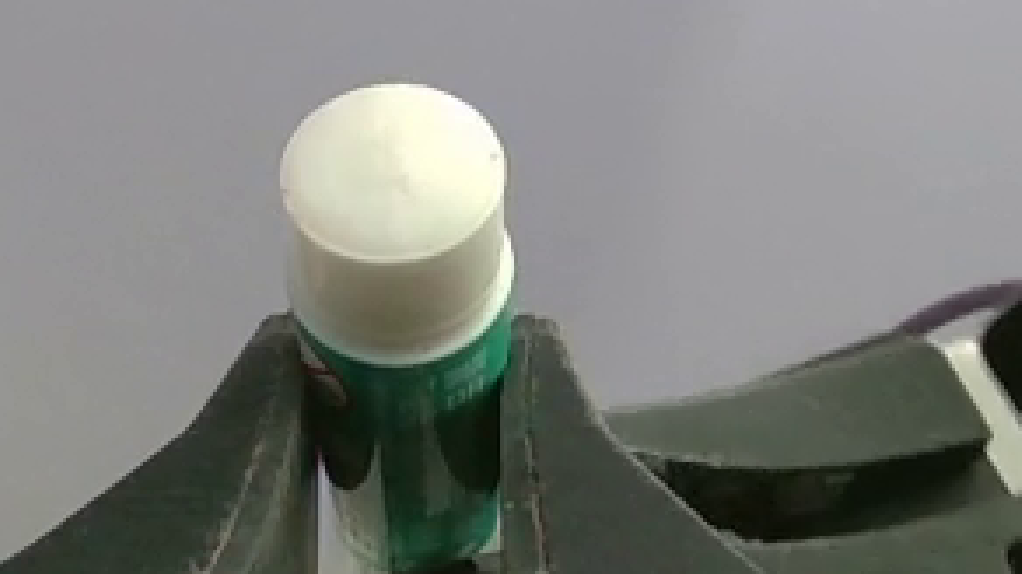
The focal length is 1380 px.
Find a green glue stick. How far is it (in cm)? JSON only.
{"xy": [393, 173], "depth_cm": 11.5}
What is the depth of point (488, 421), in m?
0.110
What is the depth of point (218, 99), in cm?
89.2
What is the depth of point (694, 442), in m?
0.204
